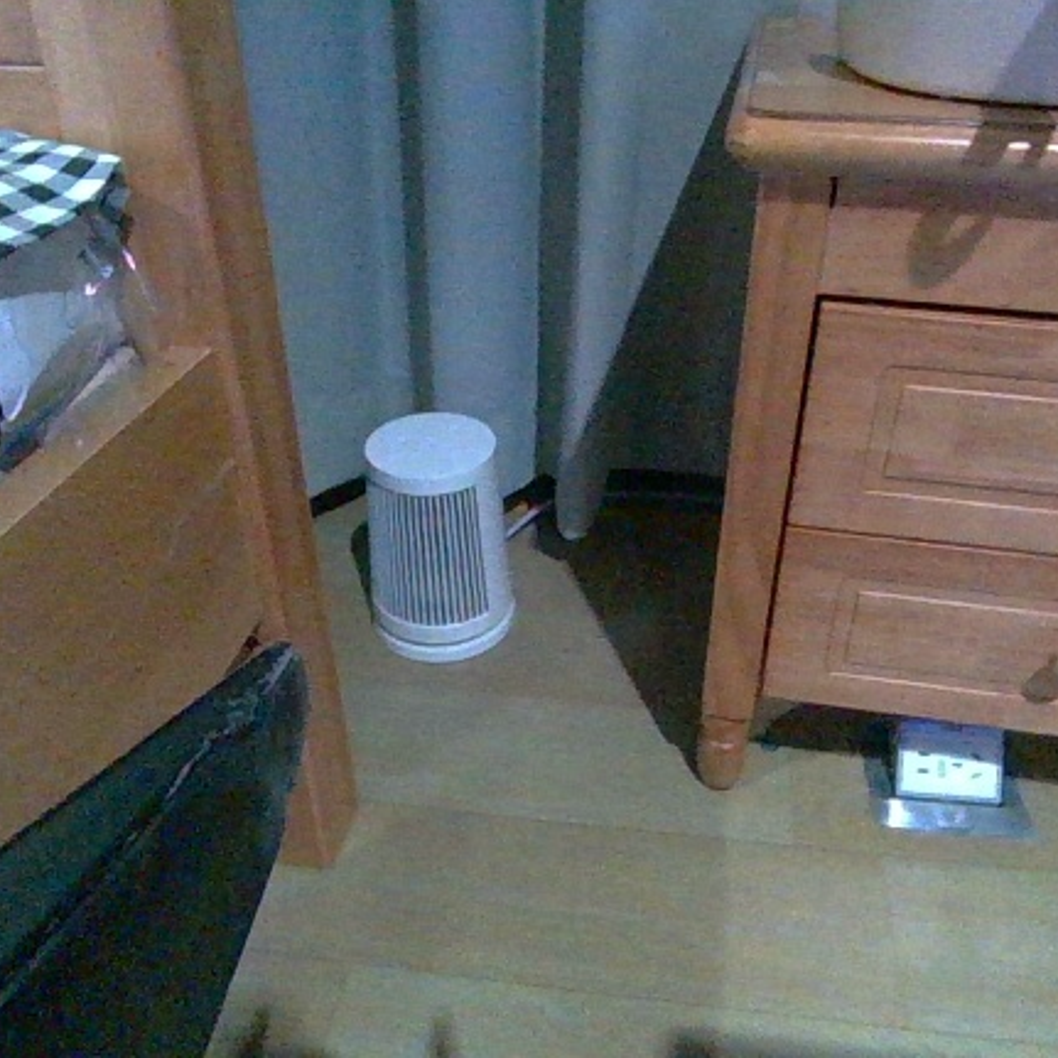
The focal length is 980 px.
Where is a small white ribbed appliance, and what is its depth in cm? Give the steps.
Location: (435, 504)
Endpoints: (420, 413), (450, 662)
Span in the image = √((450 − 420)² + (662 − 413)²) = 251 px
Actual span ≈ 22.4 cm
Depth = focal length × actual span / span in the image = 980 × 22.4 / 251 = 87.5 cm
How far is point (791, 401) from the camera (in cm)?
55.3
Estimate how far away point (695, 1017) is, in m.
0.62
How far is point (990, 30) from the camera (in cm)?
48.4
